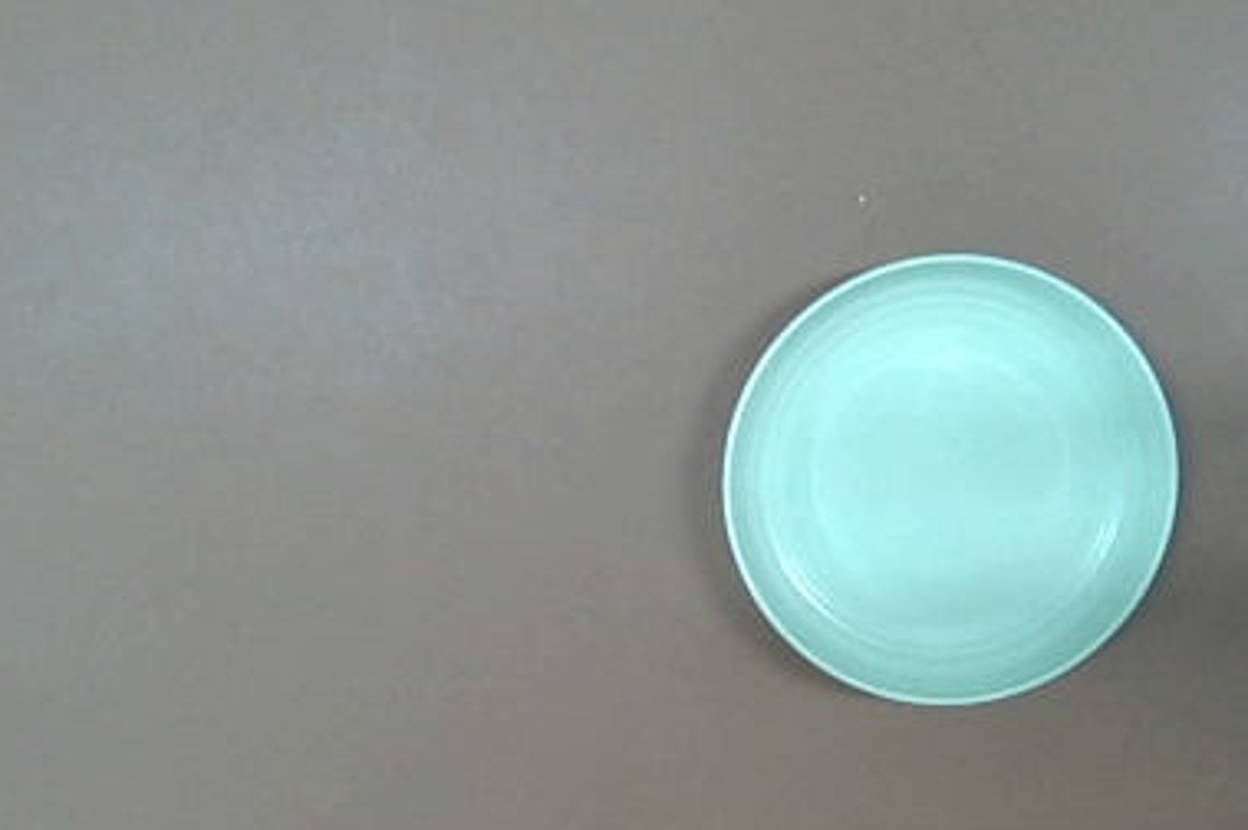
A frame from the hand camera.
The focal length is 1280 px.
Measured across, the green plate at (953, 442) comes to 184 mm.
